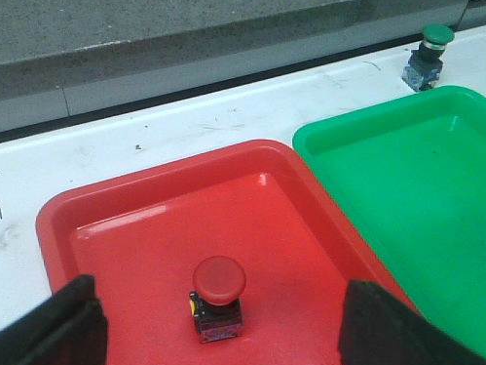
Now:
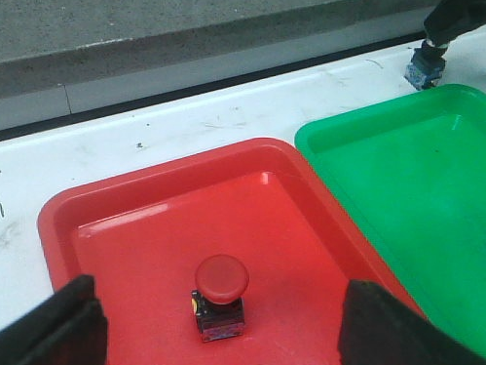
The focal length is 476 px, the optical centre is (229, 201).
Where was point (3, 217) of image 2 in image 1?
[1, 219]
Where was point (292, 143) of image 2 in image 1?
[290, 145]
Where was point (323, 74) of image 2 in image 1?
[321, 76]
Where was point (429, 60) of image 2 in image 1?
[427, 61]
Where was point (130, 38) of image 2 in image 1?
[129, 40]
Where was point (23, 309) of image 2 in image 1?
[22, 311]
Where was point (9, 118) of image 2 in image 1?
[7, 120]
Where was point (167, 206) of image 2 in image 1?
[165, 207]
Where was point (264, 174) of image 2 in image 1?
[262, 175]
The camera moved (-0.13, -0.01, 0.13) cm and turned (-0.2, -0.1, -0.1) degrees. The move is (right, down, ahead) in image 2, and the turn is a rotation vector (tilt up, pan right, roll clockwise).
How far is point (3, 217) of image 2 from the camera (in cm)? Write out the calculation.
In image 1: (1, 219)
Lens distortion: small
Corrected for the turn = (1, 219) rotated by (0.2, 0.1, 0.1) degrees = (2, 217)
Parallax in x = 2 - 3 = -1 px, too small to triangulate
Depth by eye: about 45.8 cm
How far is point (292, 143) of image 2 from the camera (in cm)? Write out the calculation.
In image 1: (290, 145)
Lens distortion: small
Corrected for the turn = (290, 145) rotated by (0.2, 0.1, 0.1) degrees = (291, 143)
Parallax in x = 291 - 292 = -1 px, too small to triangulate
Depth by eye: about 54.8 cm
